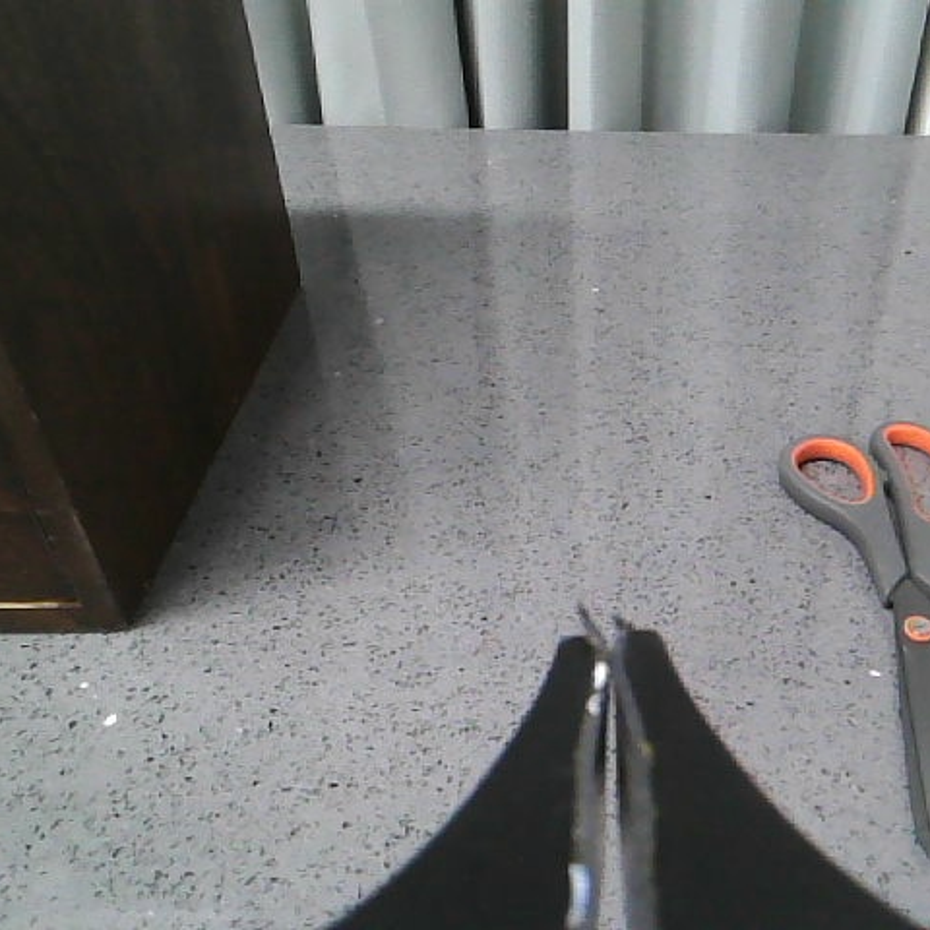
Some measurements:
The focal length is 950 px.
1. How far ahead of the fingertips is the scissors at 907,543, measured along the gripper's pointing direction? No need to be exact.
approx. 9 inches
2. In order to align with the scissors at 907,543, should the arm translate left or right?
right
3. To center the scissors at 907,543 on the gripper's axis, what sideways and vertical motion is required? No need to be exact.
right: 5 inches; down: 4 inches
